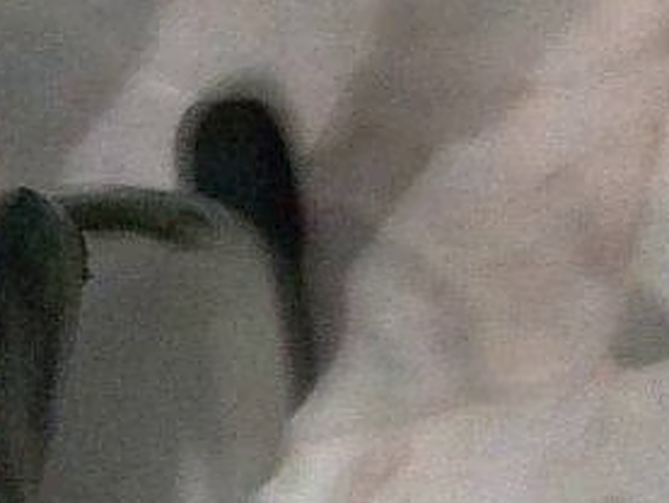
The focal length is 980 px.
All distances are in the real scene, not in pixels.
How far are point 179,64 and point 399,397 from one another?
9.96 inches

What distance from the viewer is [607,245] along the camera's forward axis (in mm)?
613

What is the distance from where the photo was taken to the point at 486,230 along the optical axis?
2.017ft

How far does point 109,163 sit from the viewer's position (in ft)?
1.98

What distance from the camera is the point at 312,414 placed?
649 millimetres

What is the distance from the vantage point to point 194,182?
1.950ft

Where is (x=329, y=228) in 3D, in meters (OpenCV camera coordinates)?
(-0.003, -0.014, 0.616)

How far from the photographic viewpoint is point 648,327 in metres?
0.63

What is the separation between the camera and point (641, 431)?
64.3cm

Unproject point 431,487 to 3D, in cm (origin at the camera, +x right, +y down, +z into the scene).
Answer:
(6.3, 15.4, 65.0)

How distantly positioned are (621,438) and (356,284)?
0.659 ft

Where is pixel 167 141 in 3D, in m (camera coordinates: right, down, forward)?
(-0.103, -0.068, 0.601)

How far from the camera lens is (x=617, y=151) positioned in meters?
0.60

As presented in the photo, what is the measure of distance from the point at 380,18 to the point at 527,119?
0.11 meters

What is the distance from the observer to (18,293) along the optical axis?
85mm
